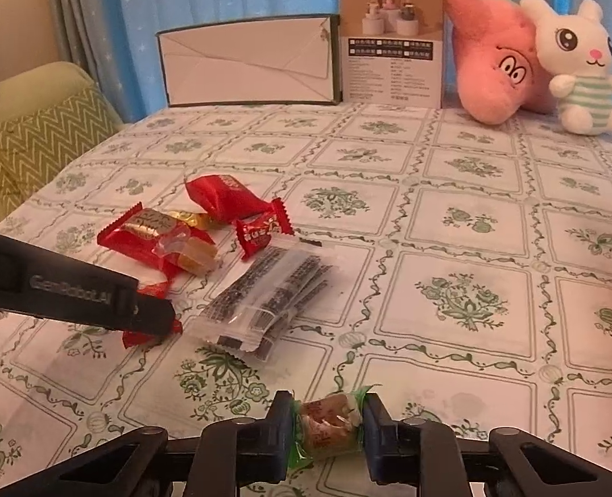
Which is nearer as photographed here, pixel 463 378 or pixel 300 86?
pixel 463 378

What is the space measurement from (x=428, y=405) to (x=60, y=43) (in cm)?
176.3

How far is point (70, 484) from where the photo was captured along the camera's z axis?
2.30 inches

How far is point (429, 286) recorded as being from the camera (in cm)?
23.6

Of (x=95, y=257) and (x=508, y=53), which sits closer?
(x=95, y=257)

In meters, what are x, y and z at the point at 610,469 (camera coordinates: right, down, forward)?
(0.129, 0.089, 0.128)

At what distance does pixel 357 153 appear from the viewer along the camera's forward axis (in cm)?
39.3

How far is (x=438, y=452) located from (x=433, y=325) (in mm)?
141

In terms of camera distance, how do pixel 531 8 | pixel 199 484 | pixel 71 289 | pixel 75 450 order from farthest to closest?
pixel 531 8, pixel 75 450, pixel 71 289, pixel 199 484

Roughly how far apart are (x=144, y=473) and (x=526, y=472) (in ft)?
0.235

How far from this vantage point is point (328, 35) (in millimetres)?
501

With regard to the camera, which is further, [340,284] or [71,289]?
[340,284]

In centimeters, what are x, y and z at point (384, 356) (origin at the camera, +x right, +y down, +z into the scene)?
(3.8, 5.1, 19.8)

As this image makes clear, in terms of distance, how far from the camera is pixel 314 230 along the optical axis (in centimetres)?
29.8

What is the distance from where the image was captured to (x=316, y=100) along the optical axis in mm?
555

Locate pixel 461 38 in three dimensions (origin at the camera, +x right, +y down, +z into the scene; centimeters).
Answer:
(19.8, -28.2, 48.8)

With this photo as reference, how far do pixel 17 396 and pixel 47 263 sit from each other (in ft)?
0.465

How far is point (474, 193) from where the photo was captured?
0.320 meters

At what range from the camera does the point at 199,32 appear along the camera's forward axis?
55.3cm

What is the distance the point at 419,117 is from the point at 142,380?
0.428 meters

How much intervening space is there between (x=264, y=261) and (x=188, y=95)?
0.474m

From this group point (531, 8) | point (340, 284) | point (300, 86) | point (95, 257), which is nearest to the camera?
point (340, 284)

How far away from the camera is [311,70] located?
0.534 meters
